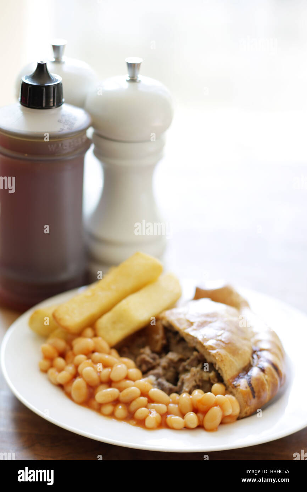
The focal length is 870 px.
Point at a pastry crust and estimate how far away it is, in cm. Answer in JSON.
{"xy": [233, 344], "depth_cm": 58.0}
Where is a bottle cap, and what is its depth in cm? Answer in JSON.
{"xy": [41, 89], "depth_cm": 61.8}
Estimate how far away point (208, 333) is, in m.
0.584
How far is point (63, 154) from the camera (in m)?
0.645
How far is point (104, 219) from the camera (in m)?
0.705
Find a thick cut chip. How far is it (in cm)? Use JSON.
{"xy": [107, 291], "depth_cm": 63.6}
